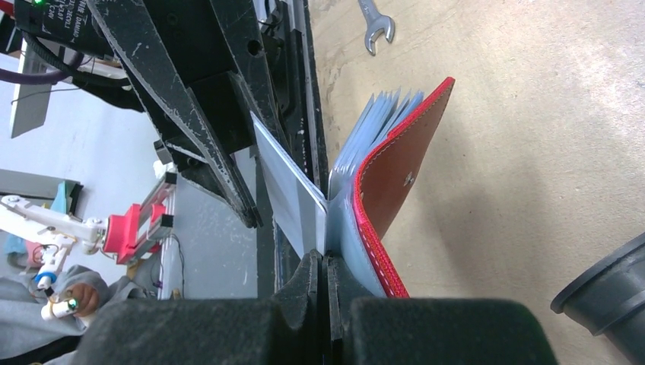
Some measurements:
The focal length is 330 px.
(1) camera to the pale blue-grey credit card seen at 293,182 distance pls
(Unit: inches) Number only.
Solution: 5.6
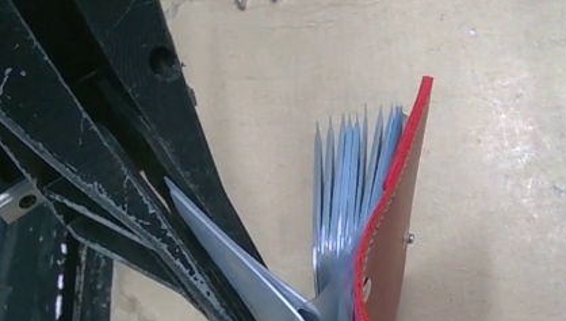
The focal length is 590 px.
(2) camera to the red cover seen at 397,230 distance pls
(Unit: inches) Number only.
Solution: 6.4
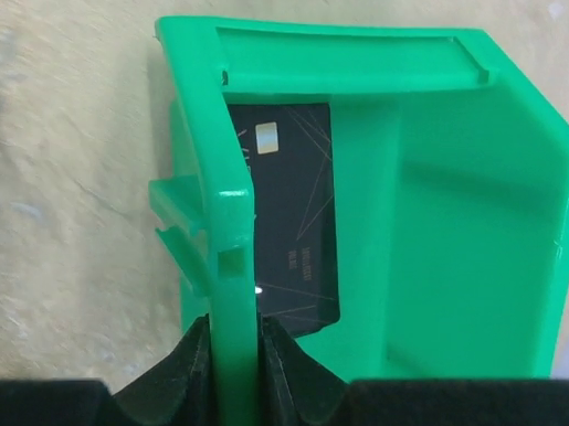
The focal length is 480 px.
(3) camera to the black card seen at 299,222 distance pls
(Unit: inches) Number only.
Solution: 6.9
